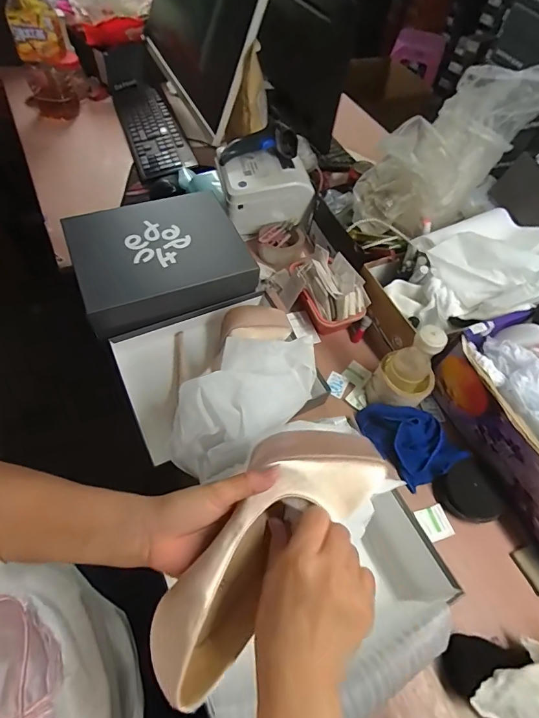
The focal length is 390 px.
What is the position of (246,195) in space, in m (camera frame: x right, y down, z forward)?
(-0.046, -0.337, 0.793)

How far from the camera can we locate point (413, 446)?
0.616m

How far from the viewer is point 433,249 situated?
651mm

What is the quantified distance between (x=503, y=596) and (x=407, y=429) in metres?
0.250

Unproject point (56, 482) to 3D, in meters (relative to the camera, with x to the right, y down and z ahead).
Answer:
(-0.200, 0.116, 0.365)

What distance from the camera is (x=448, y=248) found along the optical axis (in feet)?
2.117

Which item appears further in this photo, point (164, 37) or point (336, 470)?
point (164, 37)

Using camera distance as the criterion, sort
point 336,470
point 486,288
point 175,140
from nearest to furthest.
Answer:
point 336,470 → point 486,288 → point 175,140

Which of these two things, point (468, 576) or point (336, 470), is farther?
point (468, 576)

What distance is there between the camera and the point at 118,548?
1.071ft

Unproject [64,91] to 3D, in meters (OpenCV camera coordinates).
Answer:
(-0.521, -0.682, 0.958)

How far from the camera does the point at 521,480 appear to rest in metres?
0.573

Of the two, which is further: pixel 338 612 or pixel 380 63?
pixel 380 63

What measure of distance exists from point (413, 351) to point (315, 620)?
44.1cm

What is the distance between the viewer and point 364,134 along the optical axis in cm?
104.6

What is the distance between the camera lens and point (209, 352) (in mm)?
749

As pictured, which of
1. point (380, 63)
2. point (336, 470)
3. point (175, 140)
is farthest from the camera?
point (380, 63)

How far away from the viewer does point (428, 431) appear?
626 millimetres

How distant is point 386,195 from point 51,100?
0.891 metres

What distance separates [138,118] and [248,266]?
0.659 meters

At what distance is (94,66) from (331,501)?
1241 mm

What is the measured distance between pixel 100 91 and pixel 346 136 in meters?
0.696

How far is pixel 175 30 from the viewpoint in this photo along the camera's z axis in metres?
1.011
